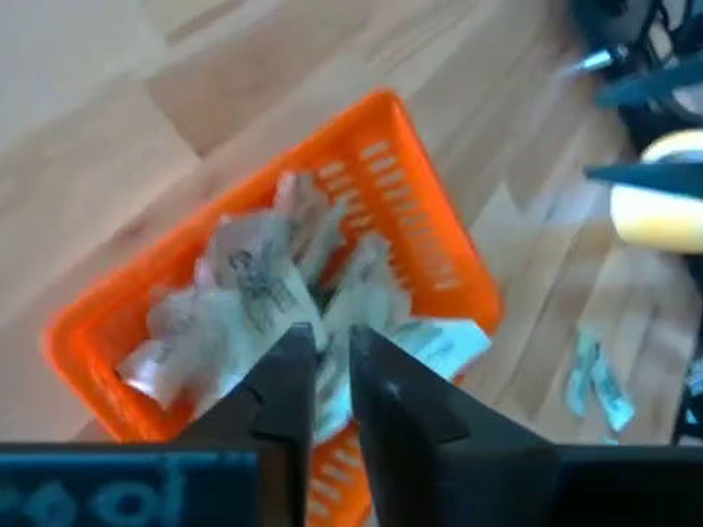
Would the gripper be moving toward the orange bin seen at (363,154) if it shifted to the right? Yep
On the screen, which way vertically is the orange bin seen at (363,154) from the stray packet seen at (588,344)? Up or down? Up
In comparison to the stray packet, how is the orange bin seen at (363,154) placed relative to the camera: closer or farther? Closer
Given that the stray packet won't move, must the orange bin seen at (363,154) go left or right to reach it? Right
